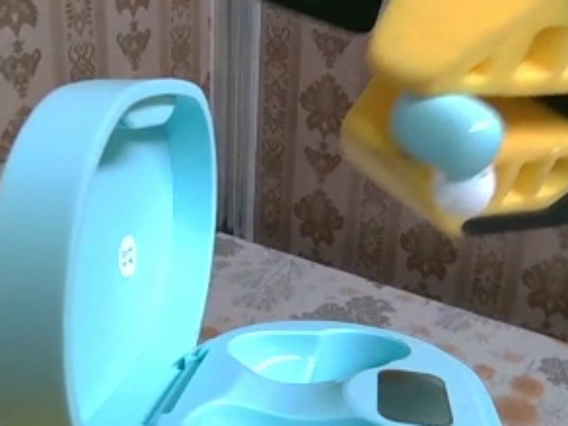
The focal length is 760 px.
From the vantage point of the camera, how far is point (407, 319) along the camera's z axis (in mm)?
737

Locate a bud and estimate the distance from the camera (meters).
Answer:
[442, 135], 0.134 meters

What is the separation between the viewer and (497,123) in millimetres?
136

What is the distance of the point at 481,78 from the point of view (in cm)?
13.6

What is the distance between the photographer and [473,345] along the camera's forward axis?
0.70 meters

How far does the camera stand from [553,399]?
2.066 feet

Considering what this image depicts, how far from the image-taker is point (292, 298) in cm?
76.8

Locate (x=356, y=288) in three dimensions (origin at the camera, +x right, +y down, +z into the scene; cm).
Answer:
(7.7, 8.0, 79.1)

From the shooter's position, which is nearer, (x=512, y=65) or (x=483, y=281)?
(x=512, y=65)

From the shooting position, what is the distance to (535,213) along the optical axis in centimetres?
17.6

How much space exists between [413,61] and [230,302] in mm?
637

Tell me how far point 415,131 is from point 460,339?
1.991 ft

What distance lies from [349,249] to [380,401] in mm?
810

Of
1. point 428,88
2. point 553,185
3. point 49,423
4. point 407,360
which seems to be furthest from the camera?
point 553,185

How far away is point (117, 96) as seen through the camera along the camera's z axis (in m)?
0.09

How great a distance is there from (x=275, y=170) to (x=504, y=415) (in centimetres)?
42.4

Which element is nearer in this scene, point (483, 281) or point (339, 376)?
point (339, 376)

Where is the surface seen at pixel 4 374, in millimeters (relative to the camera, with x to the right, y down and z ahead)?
(-28, 16, 77)
